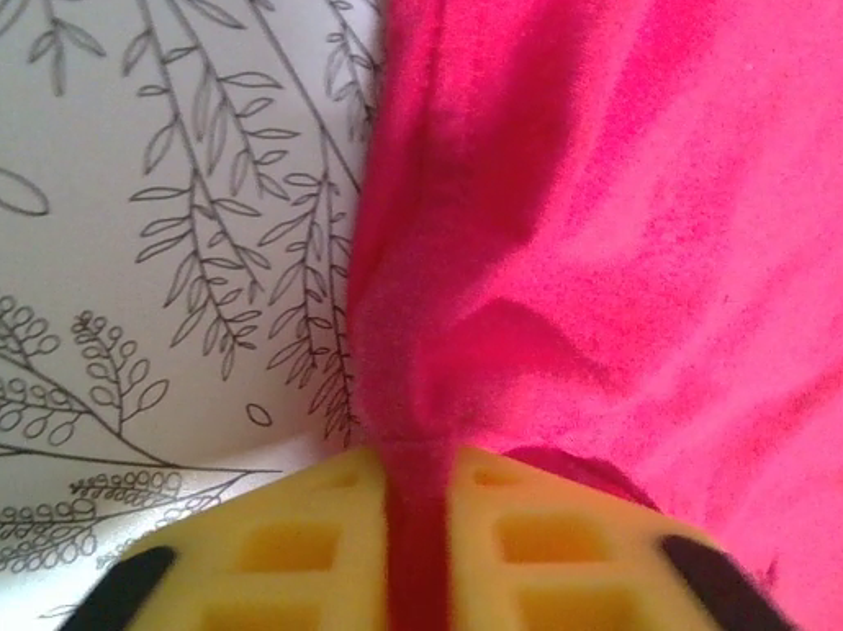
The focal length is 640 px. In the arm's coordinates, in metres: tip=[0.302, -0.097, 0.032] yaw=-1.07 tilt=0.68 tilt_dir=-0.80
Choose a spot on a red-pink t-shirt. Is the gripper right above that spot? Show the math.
Red-pink t-shirt: pixel (645, 174)
Spot straight below the gripper: (344, 416)
Error right in the picture ≈ 0.073 m
Error up in the picture ≈ 0.034 m
Picture right, in the arm's axes = (cos(yaw), sin(yaw)) = (cos(-1.07), sin(-1.07)) = (0.480, -0.877)
Picture up, in the arm's axes = (-sin(yaw), cos(yaw)) = (0.877, 0.480)
Move = error right × picture right + error up × picture up = 0.073 × (0.480, -0.877) + 0.034 × (0.877, 0.480) = (0.065, -0.048) m
New position = tip + move = (0.302, -0.097) + (0.065, -0.048) = (0.367, -0.145) m
Length of the move = √(0.065² + (-0.048)²) = 0.081 m
Lined up (within 0.02 m)? 0.081 ≥ 0.02, so no
